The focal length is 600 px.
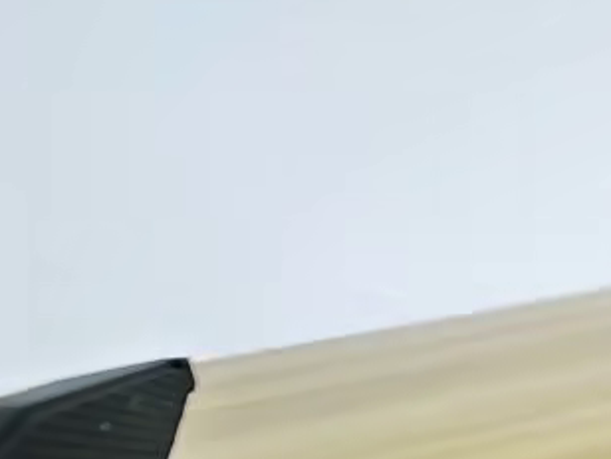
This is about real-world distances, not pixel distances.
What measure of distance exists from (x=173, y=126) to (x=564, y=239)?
435 mm

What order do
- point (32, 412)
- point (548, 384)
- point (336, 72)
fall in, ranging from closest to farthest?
point (32, 412) < point (548, 384) < point (336, 72)

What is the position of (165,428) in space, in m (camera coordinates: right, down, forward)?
(-0.020, 0.029, 0.089)

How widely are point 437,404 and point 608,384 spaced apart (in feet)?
0.465

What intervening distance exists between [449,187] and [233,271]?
0.813ft

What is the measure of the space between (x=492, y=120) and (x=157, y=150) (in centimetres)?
34.1

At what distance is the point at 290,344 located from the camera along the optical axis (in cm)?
67.7

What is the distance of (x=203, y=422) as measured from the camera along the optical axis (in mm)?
523

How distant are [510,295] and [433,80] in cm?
25.9

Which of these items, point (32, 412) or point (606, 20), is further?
point (606, 20)

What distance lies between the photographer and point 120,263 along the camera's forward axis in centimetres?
64.5

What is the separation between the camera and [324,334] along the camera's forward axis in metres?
0.674

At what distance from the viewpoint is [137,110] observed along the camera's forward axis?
630mm

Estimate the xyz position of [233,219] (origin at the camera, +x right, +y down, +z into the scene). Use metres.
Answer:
(-0.071, -0.008, 0.646)

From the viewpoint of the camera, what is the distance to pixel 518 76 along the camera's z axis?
651mm

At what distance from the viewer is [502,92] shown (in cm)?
65.1

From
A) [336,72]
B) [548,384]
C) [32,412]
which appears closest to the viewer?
[32,412]

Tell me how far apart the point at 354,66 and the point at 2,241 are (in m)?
0.374

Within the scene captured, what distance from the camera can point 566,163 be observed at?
66.4cm

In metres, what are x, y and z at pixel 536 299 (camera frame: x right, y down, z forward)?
(0.282, 0.081, 0.703)

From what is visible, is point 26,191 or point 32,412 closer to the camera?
point 32,412

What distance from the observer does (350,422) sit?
46.3cm

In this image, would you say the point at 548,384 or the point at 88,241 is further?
the point at 88,241
